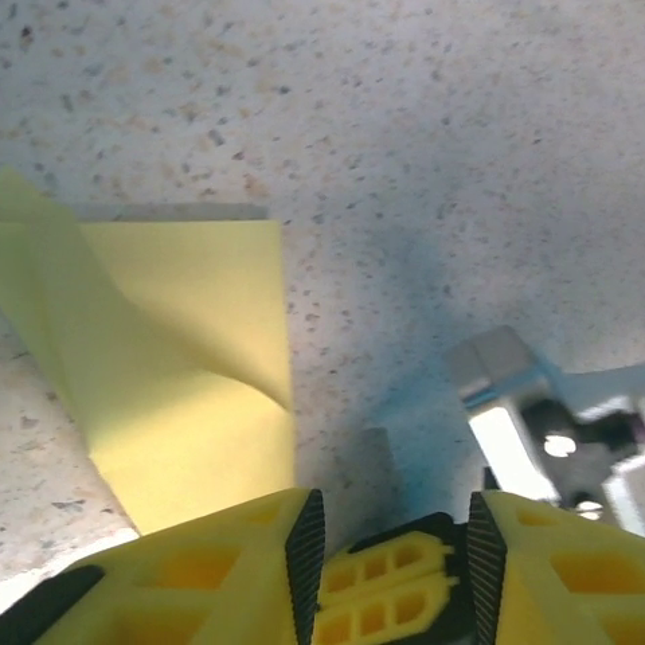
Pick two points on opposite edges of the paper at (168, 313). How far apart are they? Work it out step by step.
True span ≈ 7.0 cm
Opposite edges: (54, 386), (279, 245)
Span in the image = √((279 - 54)² + (386 - 245)²) = 266 px
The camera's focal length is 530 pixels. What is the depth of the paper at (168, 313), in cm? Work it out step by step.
Depth = focal length · true span / span in the image = 530 · 7.0 / 266 = 13.9 cm
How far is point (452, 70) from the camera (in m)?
0.211
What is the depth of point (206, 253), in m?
0.142
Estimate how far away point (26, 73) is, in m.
0.110
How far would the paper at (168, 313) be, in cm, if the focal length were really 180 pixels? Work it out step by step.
Depth = focal length · true span / span in the image = 180 · 7.0 / 266 = 4.7 cm
